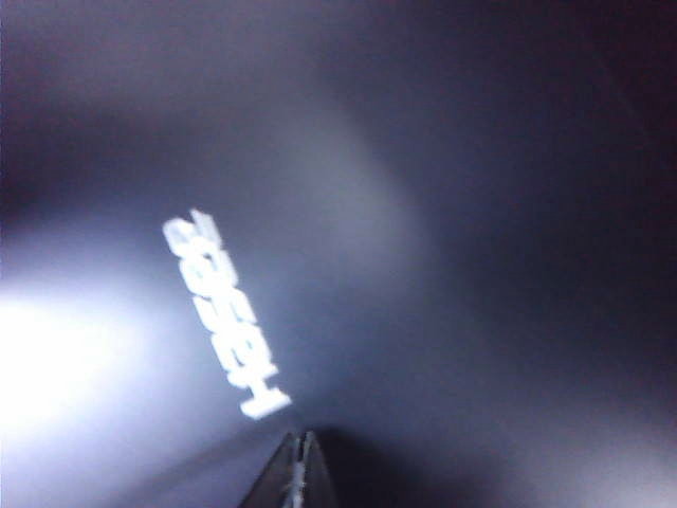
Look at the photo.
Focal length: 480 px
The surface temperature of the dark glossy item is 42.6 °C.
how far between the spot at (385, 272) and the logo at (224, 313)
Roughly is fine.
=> around 40 mm
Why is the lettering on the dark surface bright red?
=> The lettering isn't red; it's white.
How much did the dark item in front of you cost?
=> I can't tell from the photo.
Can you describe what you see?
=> I see a blurry close-up of a dark, glossy surface with small white lettering on it, a bright glare on the left and what looks like a gripper tip at the bottom.
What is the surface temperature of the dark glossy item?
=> 42.6 °C
